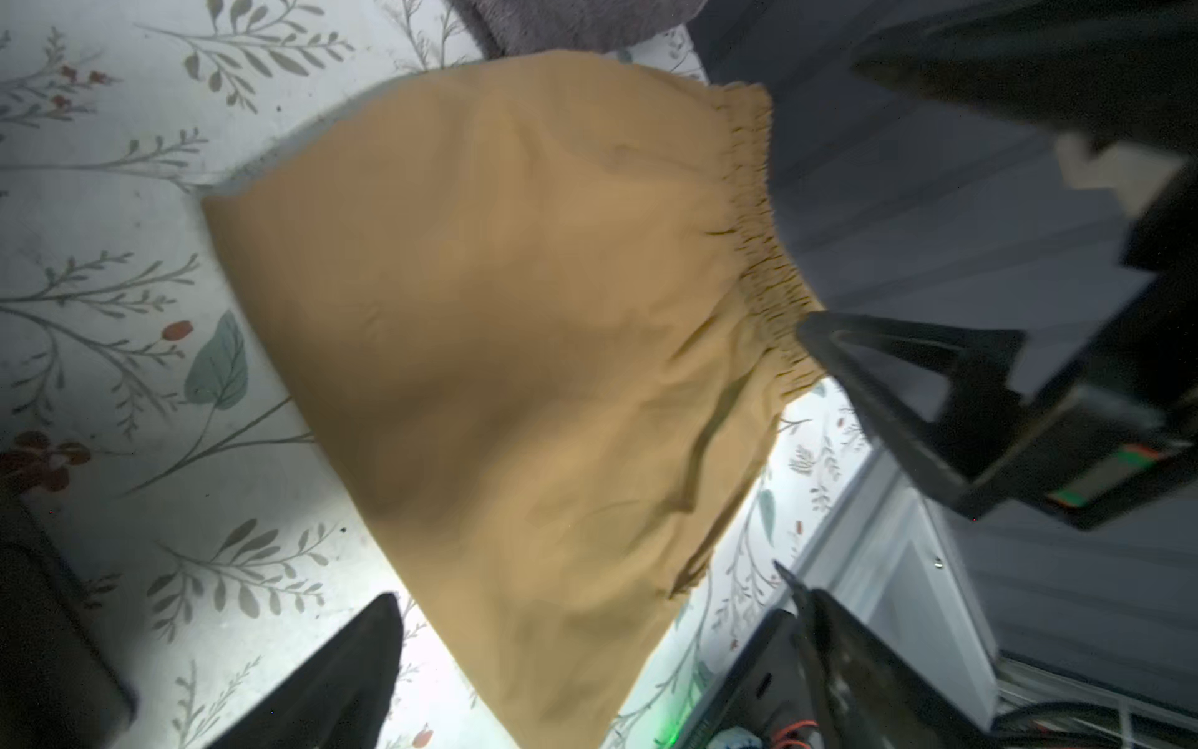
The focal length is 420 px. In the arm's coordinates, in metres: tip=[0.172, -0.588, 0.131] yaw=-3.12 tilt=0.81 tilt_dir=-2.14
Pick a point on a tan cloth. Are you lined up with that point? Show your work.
Tan cloth: at (526, 300)
Going straight down, the gripper lands at: (481, 547)
Error right in the picture ≈ 0.012 m
Error up in the picture ≈ 0.097 m
Picture right, in the arm's axes = (cos(yaw), sin(yaw)) = (cos(-3.12), sin(-3.12)) = (-1.000, -0.022)
Picture up, in the arm's axes = (-sin(yaw), cos(yaw)) = (0.022, -1.000)
Move = error right × picture right + error up × picture up = 0.012 × (-1.000, -0.022) + 0.097 × (0.022, -1.000) = (-0.010, -0.097) m
Target = tip + move = (0.172, -0.588) + (-0.010, -0.097) = (0.162, -0.685) m
Distance to move = √((-0.010)² + (-0.097)²) = 0.098 m
Lined up (within 0.02 m)? 0.098 ≥ 0.02, so no
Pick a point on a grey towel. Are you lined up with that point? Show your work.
Grey towel: at (513, 27)
Going straight down, the gripper lands at: (481, 547)
Error right in the picture ≈ 0.001 m
Error up in the picture ≈ 0.218 m
Picture right, in the arm's axes = (cos(yaw), sin(yaw)) = (cos(-3.12), sin(-3.12)) = (-1.000, -0.022)
Picture up, in the arm's axes = (-sin(yaw), cos(yaw)) = (0.022, -1.000)
Move = error right × picture right + error up × picture up = 0.001 × (-1.000, -0.022) + 0.218 × (0.022, -1.000) = (0.004, -0.218) m
Target = tip + move = (0.172, -0.588) + (0.004, -0.218) = (0.176, -0.806) m
Distance to move = √(0.004² + (-0.218)²) = 0.218 m
Lined up (within 0.02 m)? 0.218 ≥ 0.02, so no
